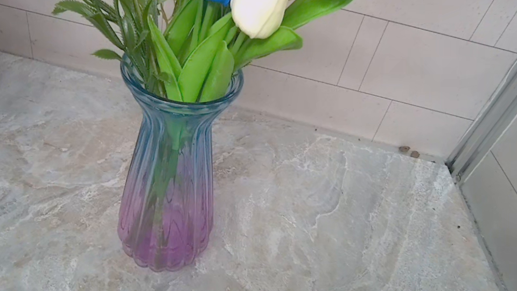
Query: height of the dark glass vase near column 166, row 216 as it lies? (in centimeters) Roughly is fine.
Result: around 20 cm
